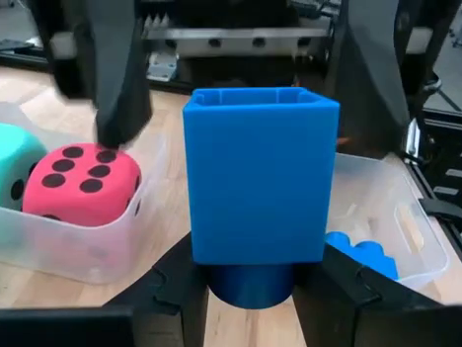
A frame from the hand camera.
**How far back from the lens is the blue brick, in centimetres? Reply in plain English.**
It's about 6.9 cm away.

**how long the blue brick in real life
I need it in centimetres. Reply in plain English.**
Roughly 6.1 cm.

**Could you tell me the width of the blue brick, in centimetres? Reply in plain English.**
Around 3.1 cm, I'd say.

